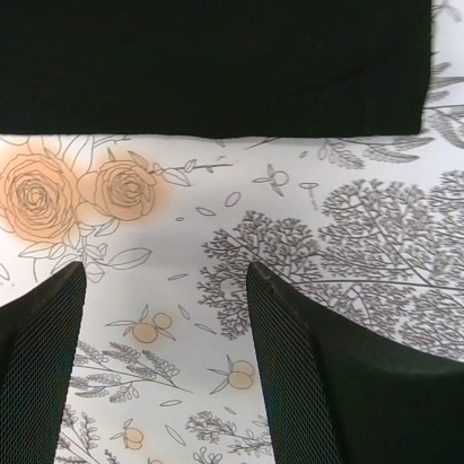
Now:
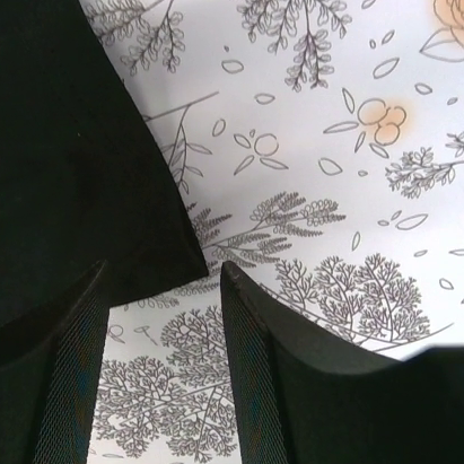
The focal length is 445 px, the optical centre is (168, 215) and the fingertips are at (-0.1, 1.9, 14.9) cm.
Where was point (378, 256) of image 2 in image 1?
out of view
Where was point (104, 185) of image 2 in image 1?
out of view
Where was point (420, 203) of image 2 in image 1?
out of view
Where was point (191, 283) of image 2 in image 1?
[387, 147]
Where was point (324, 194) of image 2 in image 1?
out of view
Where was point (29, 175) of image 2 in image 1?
out of view
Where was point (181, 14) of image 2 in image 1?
out of view
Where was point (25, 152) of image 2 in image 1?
out of view
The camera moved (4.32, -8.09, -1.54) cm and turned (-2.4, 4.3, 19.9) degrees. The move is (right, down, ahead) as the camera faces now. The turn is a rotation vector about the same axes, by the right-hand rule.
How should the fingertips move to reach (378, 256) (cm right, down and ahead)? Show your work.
Match in image 1: out of view, so can't triangulate
Depth ≈ 16.9 cm
Right of the camera = (x - centre x) · depth / focal length = (378 - 168) · 16.9 / 445 = 8.0 cm
Down from the camera = (y - centre y) · depth / focal length = (256 - 215) · 16.9 / 445 = 1.6 cm
From the fingertips = (right, down, depth) - fingertips = (8.0, 1.6, 16.9) - (-0.1, 1.9, 14.9) = (8.1, -0.3, 2.0) cm
Between the fingers? no
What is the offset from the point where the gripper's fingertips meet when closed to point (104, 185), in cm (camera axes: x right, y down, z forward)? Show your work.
Match in image 1: out of view, so can't triangulate
Depth ≈ 16.0 cm
Right of the camera = (x - centre x) · depth / focal length = (104 - 168) · 16.0 / 445 = -2.3 cm
Down from the camera = (y - centre y) · depth / focal length = (185 - 215) · 16.0 / 445 = -1.1 cm
From the fingertips = (right, down, depth) - fingertips = (-2.3, -1.1, 16.0) - (-0.1, 1.9, 14.9) = (-2.2, -3.0, 1.1) cm
Between the fingers? no
